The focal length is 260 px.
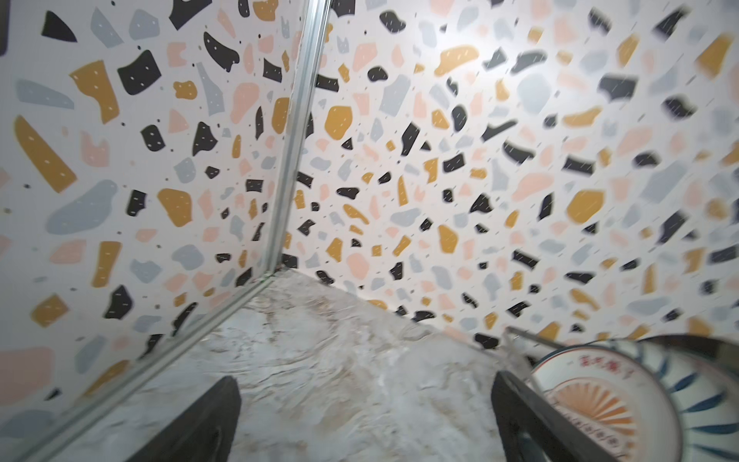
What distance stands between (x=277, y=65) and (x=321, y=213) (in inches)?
10.71

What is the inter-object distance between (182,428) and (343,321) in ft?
1.437

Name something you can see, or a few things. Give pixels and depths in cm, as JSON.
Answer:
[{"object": "orange sunburst plate", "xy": [592, 403], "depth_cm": 32.7}]

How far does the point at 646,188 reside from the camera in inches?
18.33

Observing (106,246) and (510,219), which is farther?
(510,219)

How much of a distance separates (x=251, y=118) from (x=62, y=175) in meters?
0.256

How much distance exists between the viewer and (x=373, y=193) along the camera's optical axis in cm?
56.0

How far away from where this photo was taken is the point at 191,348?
348mm

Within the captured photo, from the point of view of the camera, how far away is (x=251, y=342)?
386 mm

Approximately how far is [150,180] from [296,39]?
347 millimetres

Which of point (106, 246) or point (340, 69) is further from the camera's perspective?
point (340, 69)

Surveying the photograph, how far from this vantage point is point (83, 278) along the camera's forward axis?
0.880 ft

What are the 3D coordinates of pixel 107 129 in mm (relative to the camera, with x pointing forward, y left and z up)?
(250, 249, 104)

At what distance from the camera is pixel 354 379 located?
15.05 inches

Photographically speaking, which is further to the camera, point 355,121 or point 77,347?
point 355,121

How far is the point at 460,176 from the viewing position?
52.0cm

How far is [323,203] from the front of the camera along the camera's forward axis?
1.926 feet

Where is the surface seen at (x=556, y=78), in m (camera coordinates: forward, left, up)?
(0.451, -0.333, 0.269)
